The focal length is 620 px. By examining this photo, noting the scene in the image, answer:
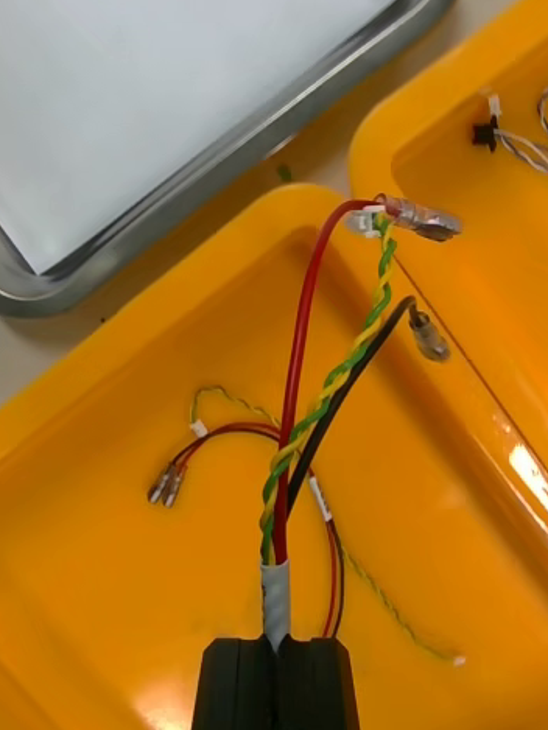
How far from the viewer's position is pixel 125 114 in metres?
0.277

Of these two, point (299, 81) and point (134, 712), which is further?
point (134, 712)

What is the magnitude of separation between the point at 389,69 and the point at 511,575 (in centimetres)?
25.2

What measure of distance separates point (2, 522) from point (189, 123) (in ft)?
0.717

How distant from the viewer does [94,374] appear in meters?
0.234

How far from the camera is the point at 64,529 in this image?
1.032 feet

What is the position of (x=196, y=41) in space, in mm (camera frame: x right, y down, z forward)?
(-34, -144, 271)

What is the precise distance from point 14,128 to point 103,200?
0.168 feet

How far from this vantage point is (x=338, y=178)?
28.2 centimetres

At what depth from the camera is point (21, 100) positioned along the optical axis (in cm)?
27.7

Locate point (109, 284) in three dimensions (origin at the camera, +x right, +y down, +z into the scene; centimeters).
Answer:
(-7.8, -3.9, 29.3)

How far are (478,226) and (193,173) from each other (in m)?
0.131

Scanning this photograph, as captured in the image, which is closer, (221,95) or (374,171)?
(374,171)

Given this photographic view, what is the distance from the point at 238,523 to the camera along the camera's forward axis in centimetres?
31.1

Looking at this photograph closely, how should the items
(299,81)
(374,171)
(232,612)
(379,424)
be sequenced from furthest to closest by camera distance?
(232,612) → (379,424) → (299,81) → (374,171)

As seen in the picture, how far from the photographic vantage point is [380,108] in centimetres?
21.3

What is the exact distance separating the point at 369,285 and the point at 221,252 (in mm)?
55

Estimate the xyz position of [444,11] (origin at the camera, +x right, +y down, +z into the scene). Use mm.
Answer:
(68, -141, 241)

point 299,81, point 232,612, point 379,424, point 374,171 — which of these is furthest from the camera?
point 232,612

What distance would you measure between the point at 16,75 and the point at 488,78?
0.204m

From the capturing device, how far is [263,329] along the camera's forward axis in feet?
0.961

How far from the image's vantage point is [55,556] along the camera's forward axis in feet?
1.041

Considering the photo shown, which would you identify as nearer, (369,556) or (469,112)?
(469,112)
